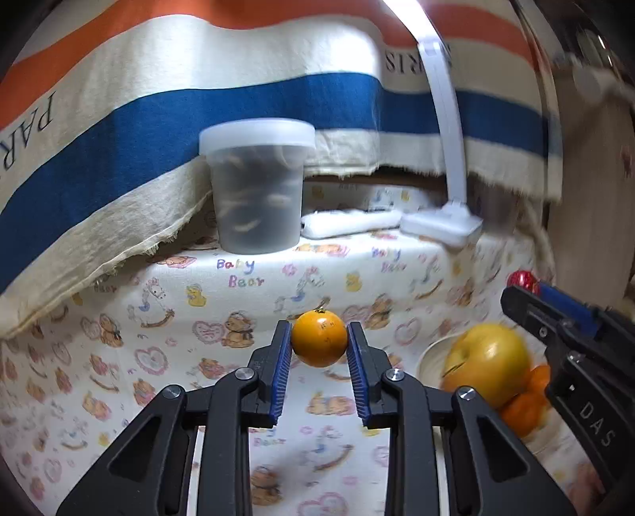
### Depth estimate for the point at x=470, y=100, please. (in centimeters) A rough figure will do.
20

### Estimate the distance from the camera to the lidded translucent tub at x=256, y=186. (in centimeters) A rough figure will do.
18

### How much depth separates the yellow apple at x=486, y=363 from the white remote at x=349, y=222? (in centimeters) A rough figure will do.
10

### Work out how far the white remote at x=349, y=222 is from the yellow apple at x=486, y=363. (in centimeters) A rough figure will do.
19

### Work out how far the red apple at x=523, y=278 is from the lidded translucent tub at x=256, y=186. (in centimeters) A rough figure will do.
20

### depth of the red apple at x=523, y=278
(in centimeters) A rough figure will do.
11

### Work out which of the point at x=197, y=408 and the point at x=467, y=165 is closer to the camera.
point at x=197, y=408

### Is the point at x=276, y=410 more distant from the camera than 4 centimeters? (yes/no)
yes

